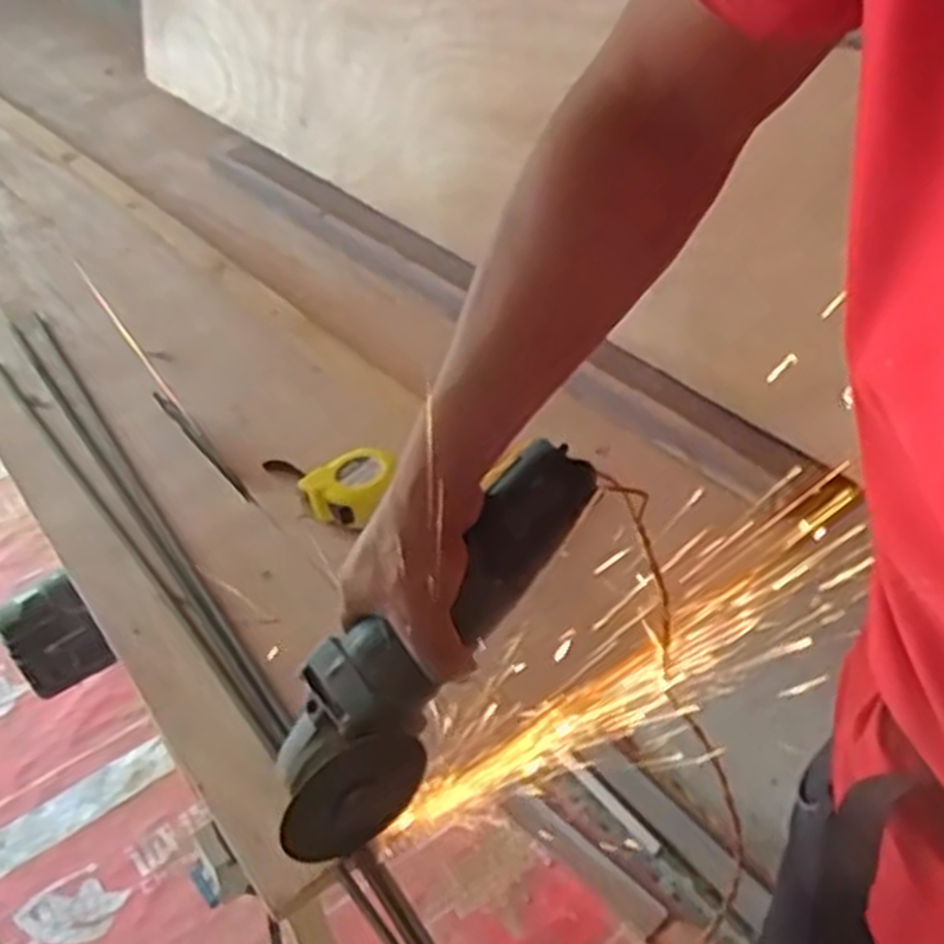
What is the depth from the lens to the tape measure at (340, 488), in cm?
83.3
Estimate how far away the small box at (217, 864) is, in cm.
68.2
